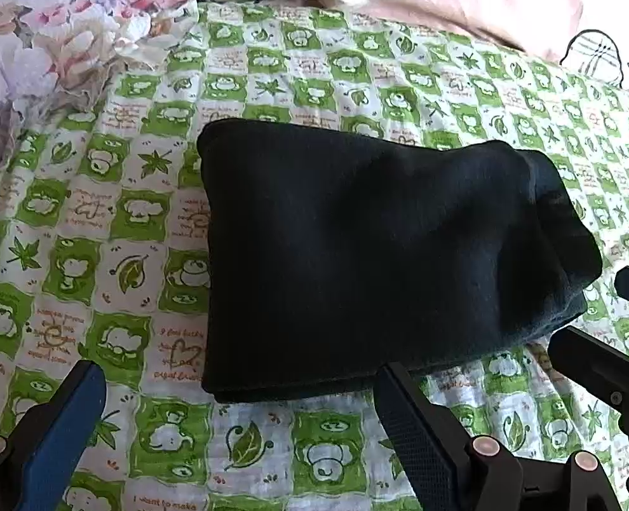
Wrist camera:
The surface at (74, 395) closer than 20 cm to the lens? (Y/N)
Y
Give the 3D distance separating the surface at (314, 411) and the surface at (6, 231). Report lengths in cm.
22.9 cm
Give the 3D distance separating the surface at (110, 26) and the surface at (376, 398). Report lengths in cm.
39.9 cm
please estimate depth for the surface at (314, 411)
Report lengths in cm.
18.9 cm
Is the surface at (376, 398) less than 20 cm from the camera? (Y/N)
Y
Ranking the surface at (6, 231) and the surface at (166, 485) by distance from the camera, which comes out farther?
The surface at (6, 231)
Which sits in front relative to the camera, the surface at (554, 213) or the surface at (110, 26)?
The surface at (554, 213)
